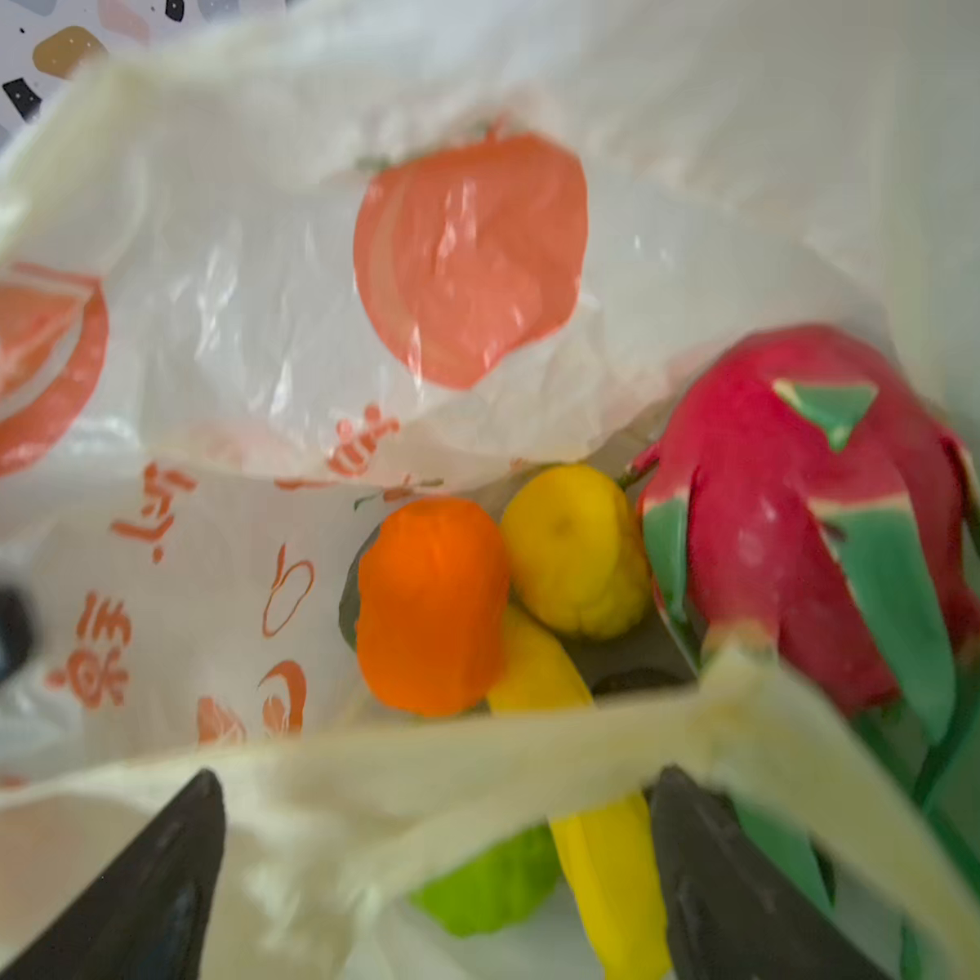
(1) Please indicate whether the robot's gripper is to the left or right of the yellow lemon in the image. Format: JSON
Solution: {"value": "left"}
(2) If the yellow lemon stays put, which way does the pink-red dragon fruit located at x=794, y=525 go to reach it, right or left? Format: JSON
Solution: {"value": "left"}
